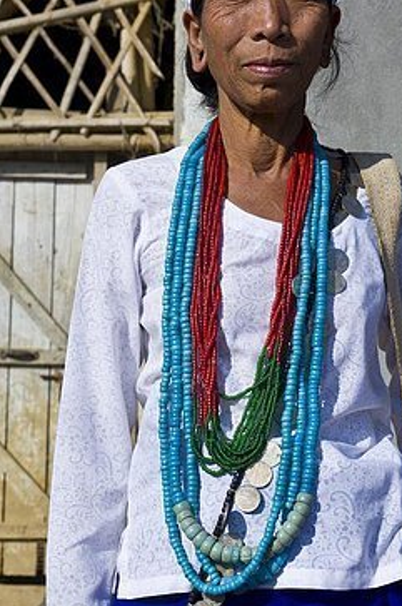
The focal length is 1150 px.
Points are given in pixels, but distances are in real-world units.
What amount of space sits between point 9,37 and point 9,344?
1.51m

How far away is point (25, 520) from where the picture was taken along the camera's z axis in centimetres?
567

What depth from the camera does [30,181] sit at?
5.64 m

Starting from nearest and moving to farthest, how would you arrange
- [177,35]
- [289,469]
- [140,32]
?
[289,469], [177,35], [140,32]

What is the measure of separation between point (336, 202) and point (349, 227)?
5cm

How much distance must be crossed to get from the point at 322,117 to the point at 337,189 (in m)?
1.17

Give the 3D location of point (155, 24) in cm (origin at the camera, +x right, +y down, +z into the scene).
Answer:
(-21, -132, 547)

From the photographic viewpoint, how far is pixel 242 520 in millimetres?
1574

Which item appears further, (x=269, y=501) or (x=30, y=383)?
(x=30, y=383)

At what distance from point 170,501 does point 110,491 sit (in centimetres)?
11

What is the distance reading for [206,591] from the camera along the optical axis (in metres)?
1.54

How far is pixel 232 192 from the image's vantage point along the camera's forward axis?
5.61 feet

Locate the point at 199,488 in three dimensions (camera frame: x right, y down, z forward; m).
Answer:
(0.00, 0.26, 1.59)

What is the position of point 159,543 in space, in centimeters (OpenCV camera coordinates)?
(-6, 33, 159)

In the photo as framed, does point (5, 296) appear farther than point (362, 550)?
Yes

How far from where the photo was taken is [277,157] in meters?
1.73

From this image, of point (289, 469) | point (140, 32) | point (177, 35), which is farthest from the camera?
point (140, 32)

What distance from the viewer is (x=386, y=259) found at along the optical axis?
172 cm

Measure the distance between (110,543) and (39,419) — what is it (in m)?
4.13

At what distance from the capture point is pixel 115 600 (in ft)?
5.42

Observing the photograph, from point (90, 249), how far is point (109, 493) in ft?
1.15

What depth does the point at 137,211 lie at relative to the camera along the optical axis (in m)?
1.68

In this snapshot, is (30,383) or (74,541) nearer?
(74,541)
